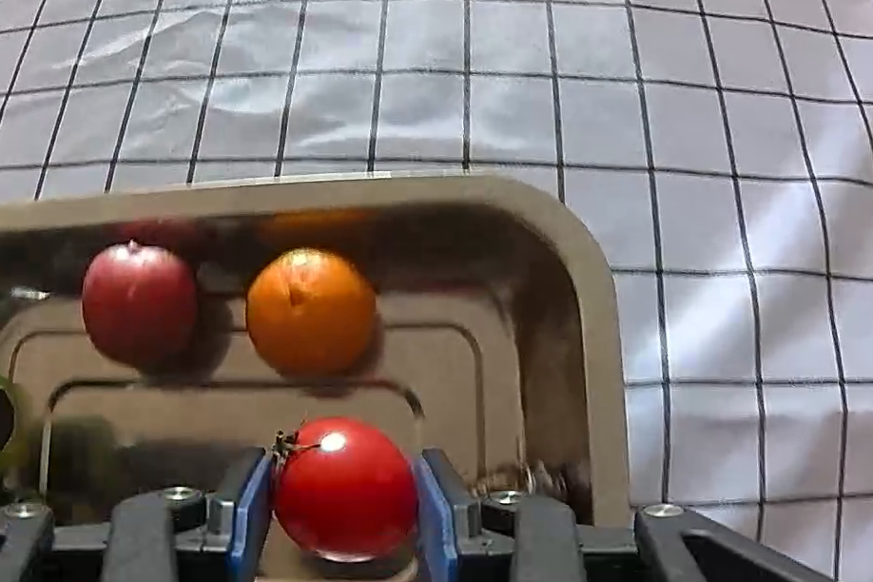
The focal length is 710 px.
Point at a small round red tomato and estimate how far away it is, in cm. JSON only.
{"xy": [343, 490], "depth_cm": 13.1}
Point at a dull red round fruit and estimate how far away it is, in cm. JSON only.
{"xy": [138, 292], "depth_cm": 22.1}
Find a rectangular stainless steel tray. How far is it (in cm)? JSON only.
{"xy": [497, 360], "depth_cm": 23.4}
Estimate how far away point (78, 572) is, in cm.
8.6
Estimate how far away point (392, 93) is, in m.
0.28
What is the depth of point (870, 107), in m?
0.24
